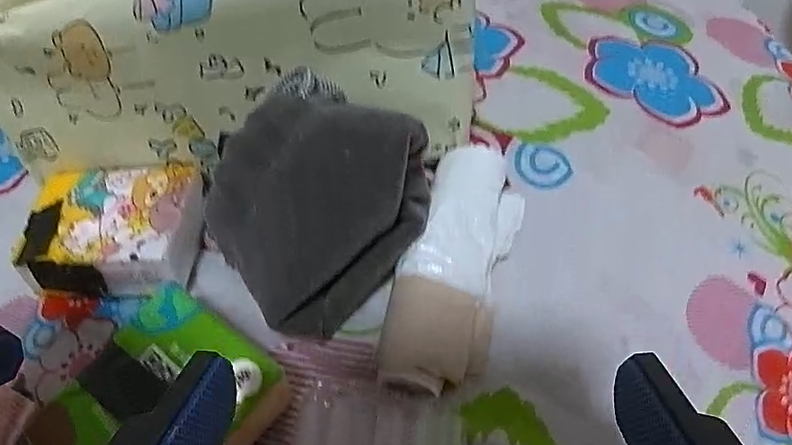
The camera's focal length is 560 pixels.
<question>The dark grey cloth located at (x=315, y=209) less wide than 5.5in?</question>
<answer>yes</answer>
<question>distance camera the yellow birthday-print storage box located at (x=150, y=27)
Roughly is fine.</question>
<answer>roughly 6in</answer>
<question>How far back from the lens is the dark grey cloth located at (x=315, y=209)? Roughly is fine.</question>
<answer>roughly 6in</answer>
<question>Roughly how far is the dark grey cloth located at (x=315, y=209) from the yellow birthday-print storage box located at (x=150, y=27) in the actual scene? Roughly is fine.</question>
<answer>roughly 3in</answer>
